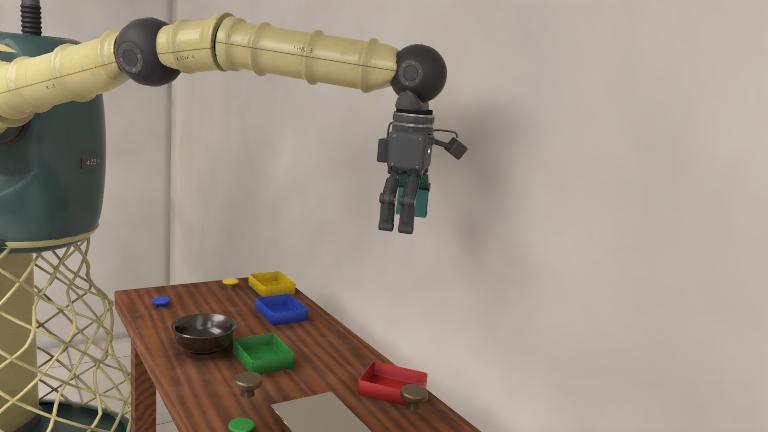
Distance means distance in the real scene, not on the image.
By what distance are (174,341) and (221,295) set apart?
25.0 cm

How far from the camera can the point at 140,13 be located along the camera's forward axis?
8.818 feet

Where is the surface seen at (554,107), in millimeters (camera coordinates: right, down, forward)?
(255, -162, 949)

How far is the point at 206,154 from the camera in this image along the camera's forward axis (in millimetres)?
2431

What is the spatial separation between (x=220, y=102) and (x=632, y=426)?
5.948ft

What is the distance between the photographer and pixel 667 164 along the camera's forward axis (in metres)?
0.797

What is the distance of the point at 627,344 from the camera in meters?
0.860

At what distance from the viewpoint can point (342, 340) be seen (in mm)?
1215

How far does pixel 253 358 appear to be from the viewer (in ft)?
3.620

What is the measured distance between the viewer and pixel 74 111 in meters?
1.459

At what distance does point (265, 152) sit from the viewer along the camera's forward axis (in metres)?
1.925

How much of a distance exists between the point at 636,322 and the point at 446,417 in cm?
31.8

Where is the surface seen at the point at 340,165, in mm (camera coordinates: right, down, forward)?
(-105, -121, 1525)

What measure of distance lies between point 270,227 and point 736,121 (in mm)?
1417

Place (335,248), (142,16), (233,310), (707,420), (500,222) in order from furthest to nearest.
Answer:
(142,16)
(335,248)
(233,310)
(500,222)
(707,420)

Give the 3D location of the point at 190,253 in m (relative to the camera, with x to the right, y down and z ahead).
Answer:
(-0.820, 0.159, 2.689)

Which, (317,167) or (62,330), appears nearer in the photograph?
(317,167)

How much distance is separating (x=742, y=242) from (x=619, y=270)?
17.3 centimetres

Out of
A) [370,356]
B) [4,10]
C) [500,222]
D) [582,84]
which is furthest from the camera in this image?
[4,10]

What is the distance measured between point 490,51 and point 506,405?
0.595 m

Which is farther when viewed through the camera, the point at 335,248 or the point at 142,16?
the point at 142,16

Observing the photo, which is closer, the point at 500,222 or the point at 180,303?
the point at 500,222

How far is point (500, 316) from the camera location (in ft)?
3.515
